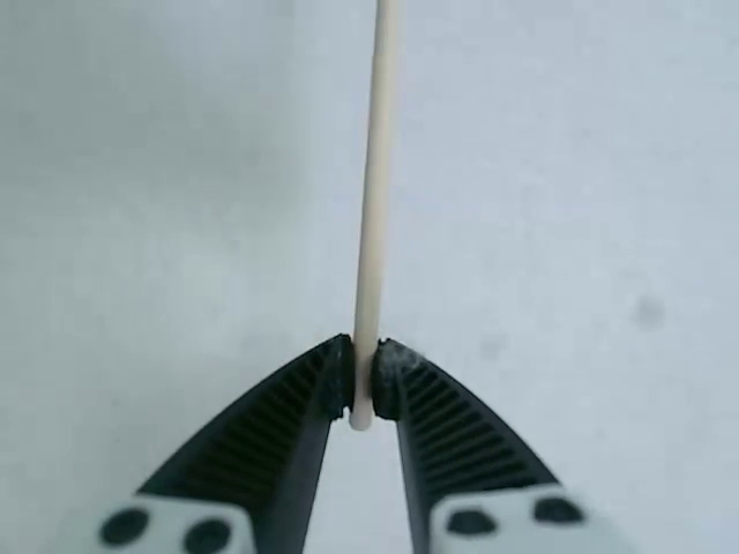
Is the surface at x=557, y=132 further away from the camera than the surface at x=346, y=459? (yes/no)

No

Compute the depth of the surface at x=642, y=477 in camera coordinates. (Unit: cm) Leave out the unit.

22.9

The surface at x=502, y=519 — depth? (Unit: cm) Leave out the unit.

7.8

